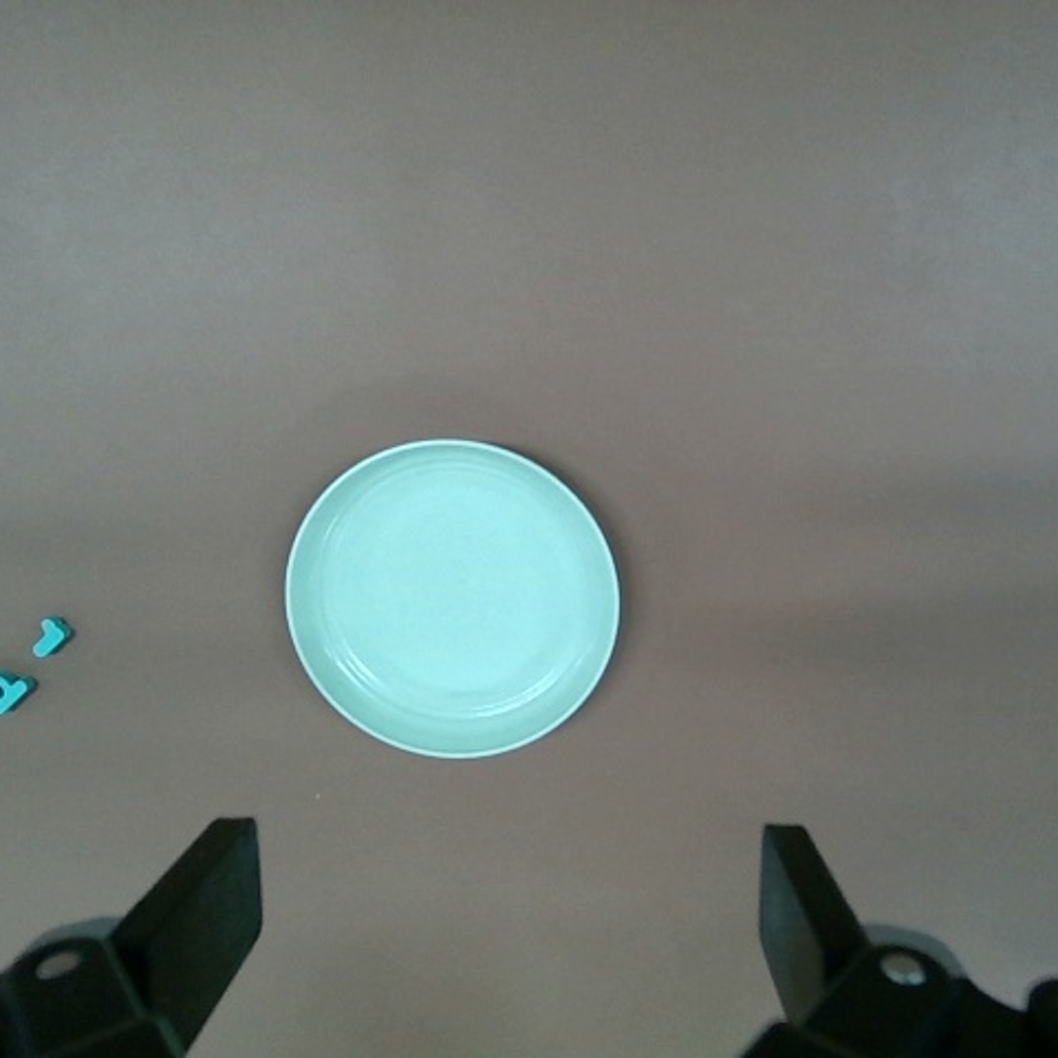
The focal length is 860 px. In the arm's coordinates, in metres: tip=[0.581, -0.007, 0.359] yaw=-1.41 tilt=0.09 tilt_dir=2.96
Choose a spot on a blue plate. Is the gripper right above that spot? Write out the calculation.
Blue plate: at (452, 578)
Spot straight below the gripper: (568, 514)
Gap right in the image ≈ -0.072 m
Gap up in the image ≈ -0.042 m
Image right, in the arm's axes = (cos(yaw), sin(yaw)) = (cos(-1.41), sin(-1.41)) = (0.160, -0.987)
Image up, in the arm's axes = (-sin(yaw), cos(yaw)) = (0.987, 0.160)
Move = gap right * image right + gap up * image up = -0.072 * (0.160, -0.987) + (-0.042) * (0.987, 0.160) = (-0.053, 0.064) m
New position = tip + move = (0.581, -0.007) + (-0.053, 0.064) = (0.528, 0.057) m
Length of the move = sqrt((-0.053)^2 + 0.064^2) = 0.083 m
Lined up (within 0.02 m)? 0.083 >= 0.02, so no
